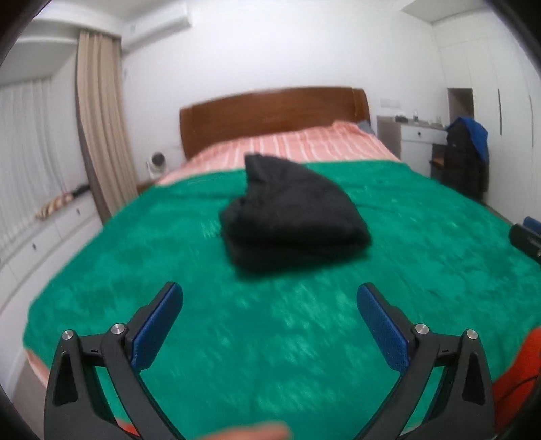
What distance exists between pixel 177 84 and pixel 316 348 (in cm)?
232.5

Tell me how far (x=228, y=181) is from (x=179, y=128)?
4.340ft

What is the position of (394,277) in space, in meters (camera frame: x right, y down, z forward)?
(0.264, 0.109, 0.368)

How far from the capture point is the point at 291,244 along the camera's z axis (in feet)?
1.25

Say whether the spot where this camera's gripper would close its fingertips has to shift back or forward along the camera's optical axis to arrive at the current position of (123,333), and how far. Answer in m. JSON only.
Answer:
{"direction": "back", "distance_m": 0.064}

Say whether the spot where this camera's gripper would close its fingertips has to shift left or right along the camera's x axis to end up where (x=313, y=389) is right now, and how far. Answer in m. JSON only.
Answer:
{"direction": "right", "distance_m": 0.061}

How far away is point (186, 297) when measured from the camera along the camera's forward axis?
1.295 feet

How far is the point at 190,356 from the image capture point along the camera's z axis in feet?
0.89

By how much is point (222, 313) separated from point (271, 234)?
0.565 ft

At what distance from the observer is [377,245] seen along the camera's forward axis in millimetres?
463

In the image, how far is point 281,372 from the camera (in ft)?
0.79

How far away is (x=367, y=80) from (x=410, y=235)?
193.4cm

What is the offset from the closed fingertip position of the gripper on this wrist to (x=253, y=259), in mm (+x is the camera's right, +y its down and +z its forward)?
(-29, 34, 279)

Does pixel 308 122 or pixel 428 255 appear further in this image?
pixel 308 122

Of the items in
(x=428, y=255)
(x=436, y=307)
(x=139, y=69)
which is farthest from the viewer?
(x=139, y=69)

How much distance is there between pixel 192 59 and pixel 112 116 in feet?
3.34

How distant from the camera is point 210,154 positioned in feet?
5.79

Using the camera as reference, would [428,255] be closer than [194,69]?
Yes

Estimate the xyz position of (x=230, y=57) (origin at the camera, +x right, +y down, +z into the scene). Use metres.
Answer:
(-0.357, -1.607, 1.497)

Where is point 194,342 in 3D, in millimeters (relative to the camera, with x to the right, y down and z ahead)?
(-124, 197, 296)

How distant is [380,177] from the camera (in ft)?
2.97

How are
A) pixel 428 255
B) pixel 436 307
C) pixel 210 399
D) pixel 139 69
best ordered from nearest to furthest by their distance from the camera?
pixel 210 399
pixel 436 307
pixel 428 255
pixel 139 69

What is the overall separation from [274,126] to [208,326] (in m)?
1.82

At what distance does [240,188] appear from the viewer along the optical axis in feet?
3.06

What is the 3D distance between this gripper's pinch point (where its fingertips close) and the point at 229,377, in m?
0.22

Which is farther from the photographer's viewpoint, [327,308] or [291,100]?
[291,100]

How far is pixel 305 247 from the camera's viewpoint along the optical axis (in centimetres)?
38.6
